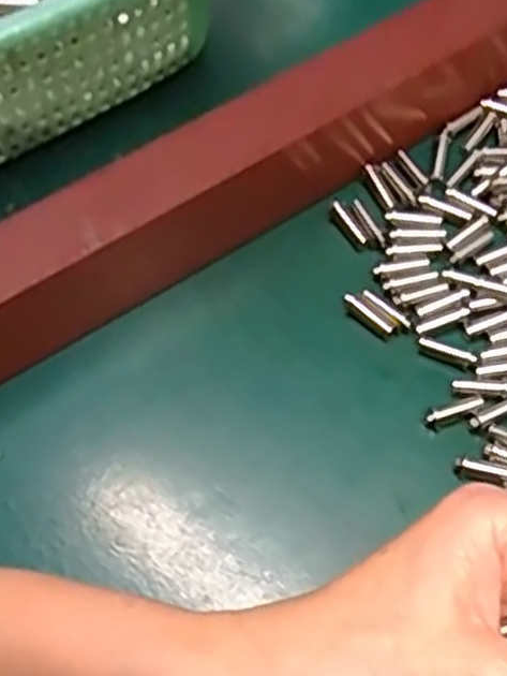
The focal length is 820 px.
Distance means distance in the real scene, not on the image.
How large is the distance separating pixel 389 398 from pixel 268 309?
0.055 m

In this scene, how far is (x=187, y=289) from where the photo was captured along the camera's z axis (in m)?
0.313

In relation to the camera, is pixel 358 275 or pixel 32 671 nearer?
pixel 32 671

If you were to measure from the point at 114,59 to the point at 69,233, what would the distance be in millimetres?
79

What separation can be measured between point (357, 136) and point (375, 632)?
0.211 metres

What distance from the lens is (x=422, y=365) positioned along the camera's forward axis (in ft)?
0.953

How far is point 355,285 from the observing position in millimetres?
306

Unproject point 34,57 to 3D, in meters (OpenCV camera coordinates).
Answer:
(-0.068, -0.086, 0.298)

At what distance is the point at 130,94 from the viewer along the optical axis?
344 mm

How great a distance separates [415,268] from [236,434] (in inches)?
3.53

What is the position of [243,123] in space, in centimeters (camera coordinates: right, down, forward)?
(-0.2, -6.8, 29.4)

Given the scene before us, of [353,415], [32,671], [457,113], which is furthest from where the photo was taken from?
[457,113]

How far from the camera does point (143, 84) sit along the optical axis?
1.129 ft

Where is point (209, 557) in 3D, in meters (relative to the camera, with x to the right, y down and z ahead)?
(-0.014, 0.070, 0.260)

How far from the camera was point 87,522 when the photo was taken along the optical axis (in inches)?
10.51

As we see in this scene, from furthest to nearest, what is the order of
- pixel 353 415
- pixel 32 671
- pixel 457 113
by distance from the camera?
pixel 457 113, pixel 353 415, pixel 32 671

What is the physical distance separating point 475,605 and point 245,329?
0.153 m

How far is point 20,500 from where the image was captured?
27.3 centimetres

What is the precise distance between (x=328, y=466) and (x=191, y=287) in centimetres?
8.5

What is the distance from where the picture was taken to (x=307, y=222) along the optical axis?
0.325 meters

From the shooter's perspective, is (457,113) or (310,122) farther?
(457,113)

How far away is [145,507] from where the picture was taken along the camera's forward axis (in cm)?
26.9
